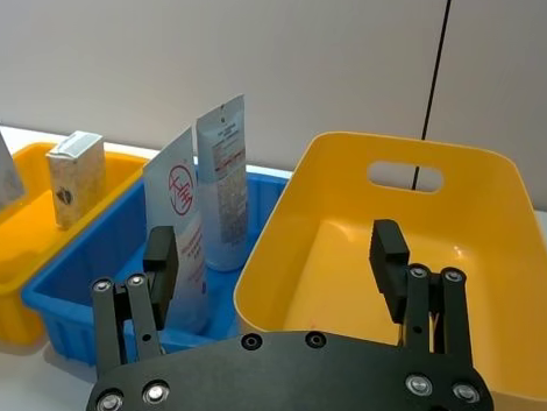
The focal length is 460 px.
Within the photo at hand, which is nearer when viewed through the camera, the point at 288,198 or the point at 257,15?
the point at 288,198

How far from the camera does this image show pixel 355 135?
1.611 feet

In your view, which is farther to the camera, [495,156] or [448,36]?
[448,36]

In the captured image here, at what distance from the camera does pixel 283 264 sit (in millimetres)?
407

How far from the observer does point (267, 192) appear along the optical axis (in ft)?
1.680

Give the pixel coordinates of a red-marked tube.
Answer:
(179,222)

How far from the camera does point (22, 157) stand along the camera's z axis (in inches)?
20.50

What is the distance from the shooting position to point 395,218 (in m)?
0.530

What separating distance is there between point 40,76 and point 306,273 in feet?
1.799

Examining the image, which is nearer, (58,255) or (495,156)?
(58,255)

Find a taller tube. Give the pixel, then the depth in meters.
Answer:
[222, 181], 0.410 meters

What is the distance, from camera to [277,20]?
0.577 m

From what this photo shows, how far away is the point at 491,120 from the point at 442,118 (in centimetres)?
5.8

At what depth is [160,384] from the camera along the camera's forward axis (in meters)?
0.116

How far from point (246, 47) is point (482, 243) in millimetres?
378

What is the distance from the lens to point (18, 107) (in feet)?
2.485

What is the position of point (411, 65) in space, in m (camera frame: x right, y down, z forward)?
(0.172, -0.175, 0.568)

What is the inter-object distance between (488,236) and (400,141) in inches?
5.16

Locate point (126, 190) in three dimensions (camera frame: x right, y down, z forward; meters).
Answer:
(-0.153, -0.016, 0.470)
